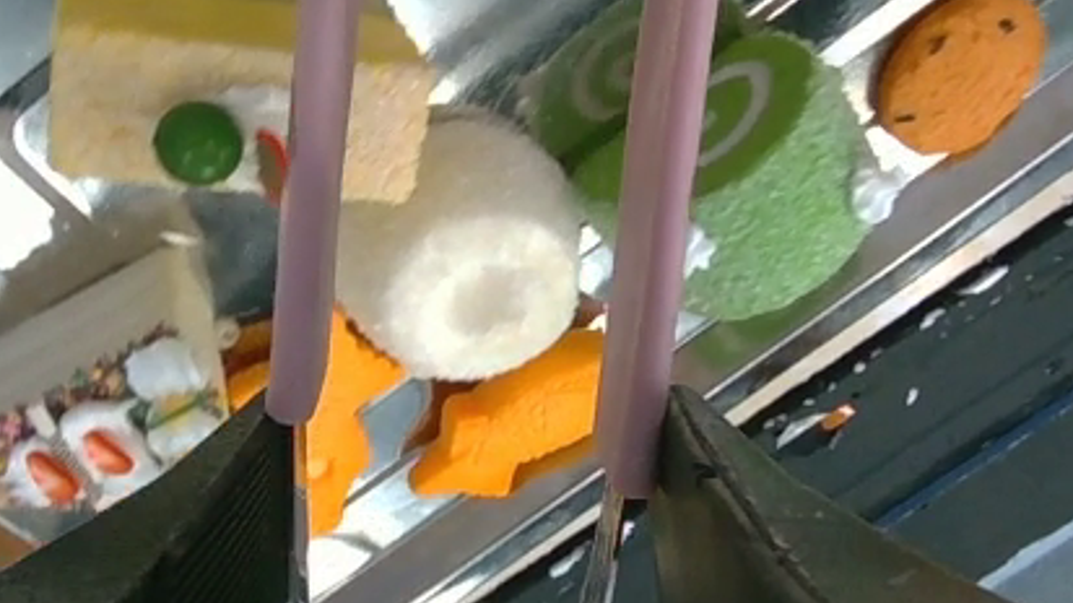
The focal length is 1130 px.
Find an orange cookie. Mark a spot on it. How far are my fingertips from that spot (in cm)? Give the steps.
Where the fingertips would meet: at (475, 416), depth ≈ 14.9 cm
Orange cookie: at (957, 74), depth ≈ 26.3 cm
Ahead = object depth − fingertip depth = 26.3 − 14.9 = 11.4 cm
Right of the fingertips ≈ 11.3 cm
Down from the fingertips ≈ -6.5 cm
Total distance = √(ahead² + right² + down²) = √(11.4² + 11.3² + (-6.5)²) = 17.3 cm
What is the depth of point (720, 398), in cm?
29.8
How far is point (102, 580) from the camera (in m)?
0.08
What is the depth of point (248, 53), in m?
0.19
